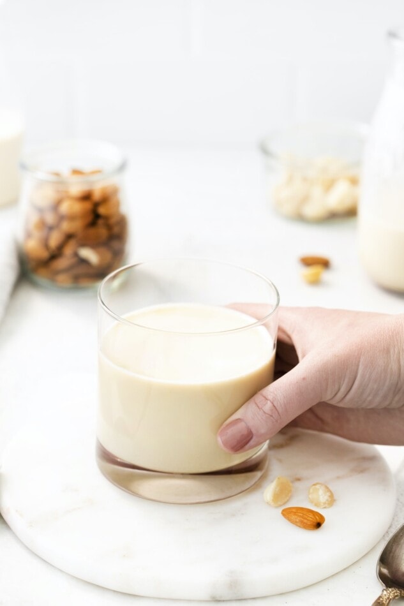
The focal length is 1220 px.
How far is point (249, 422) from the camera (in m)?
0.568
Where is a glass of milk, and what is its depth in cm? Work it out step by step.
Location: (181, 376)
Endpoints: (166, 500), (194, 259)
Span in pixels = √((194 − 166)² + (500 − 259)²) = 243 px
Real span ≈ 11.5 cm
Distance from the camera = focal length × real span / span in pixels = 1220 × 11.5 / 243 = 57.7 cm
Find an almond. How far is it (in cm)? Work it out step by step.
Location: (304, 517)
Endpoints: (281, 511), (323, 522)
Span in pixels = √((323 − 281)² + (522 − 511)²) = 43 px
Real span ≈ 2.1 cm
Distance from the camera = focal length × real span / span in pixels = 1220 × 2.1 / 43 = 59.6 cm
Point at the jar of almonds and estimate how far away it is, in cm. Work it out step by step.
Location: (72, 213)
Endpoints: (67, 287), (78, 140)
Span in pixels = √((78 − 67)² + (287 − 140)²) = 147 px
Real span ≈ 9.3 cm
Distance from the camera = focal length × real span / span in pixels = 1220 × 9.3 / 147 = 77.2 cm
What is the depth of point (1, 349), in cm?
72.2
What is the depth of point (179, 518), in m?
0.573
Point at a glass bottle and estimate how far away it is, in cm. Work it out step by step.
Location: (385, 180)
Endpoints: (379, 285), (392, 32)
Span in pixels = √((392 − 379)² + (285 − 32)²) = 253 px
Real span ≈ 16.5 cm
Distance from the camera = focal length × real span / span in pixels = 1220 × 16.5 / 253 = 79.6 cm
